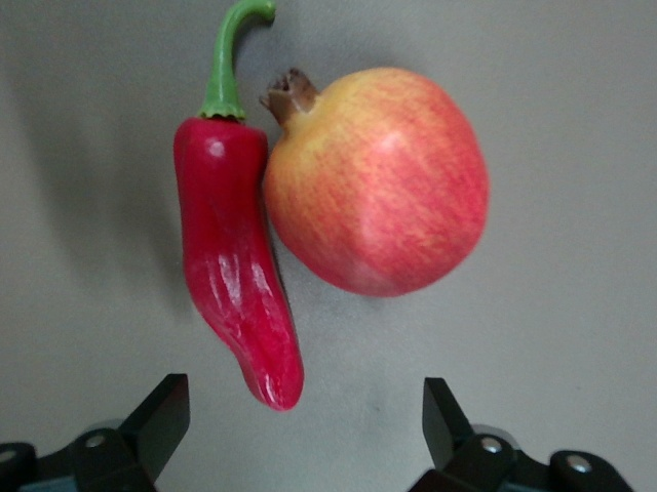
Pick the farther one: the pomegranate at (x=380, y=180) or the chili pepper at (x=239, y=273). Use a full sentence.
Comparing the pomegranate at (x=380, y=180) with the chili pepper at (x=239, y=273), the object at greater depth is the chili pepper.
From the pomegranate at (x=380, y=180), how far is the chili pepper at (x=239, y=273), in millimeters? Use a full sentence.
Taking depth into account, the pomegranate at (x=380, y=180) and the chili pepper at (x=239, y=273) are 67 millimeters apart.
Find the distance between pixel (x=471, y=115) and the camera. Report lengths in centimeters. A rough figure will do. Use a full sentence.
Pixel (x=471, y=115) appears at a camera distance of 17 centimeters.
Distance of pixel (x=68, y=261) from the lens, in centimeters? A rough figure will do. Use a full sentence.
Measured from the camera, pixel (x=68, y=261) is 17 centimeters away.
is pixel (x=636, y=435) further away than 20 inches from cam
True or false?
false
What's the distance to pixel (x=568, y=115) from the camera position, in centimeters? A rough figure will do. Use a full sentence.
Measured from the camera, pixel (x=568, y=115) is 18 centimeters away.
